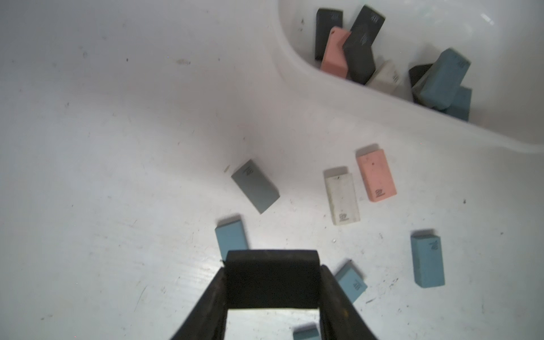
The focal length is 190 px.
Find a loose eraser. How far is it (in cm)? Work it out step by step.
Location: (343, 196)
Edge pixels: (329, 202), (356, 197)
Size in pixels = sqrt((356 - 329)**2 + (202 - 197)**2) = 27 px
True size ~ 2.6 cm
Depth = focal length * true size / size in pixels = 190 * 2.6 / 27 = 18.3 cm
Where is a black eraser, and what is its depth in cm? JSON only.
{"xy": [272, 278], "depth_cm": 8.4}
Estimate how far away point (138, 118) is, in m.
0.18
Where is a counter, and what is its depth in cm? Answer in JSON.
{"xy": [117, 176], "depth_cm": 18.1}
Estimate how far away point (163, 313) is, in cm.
18.0
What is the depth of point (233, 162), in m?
0.19
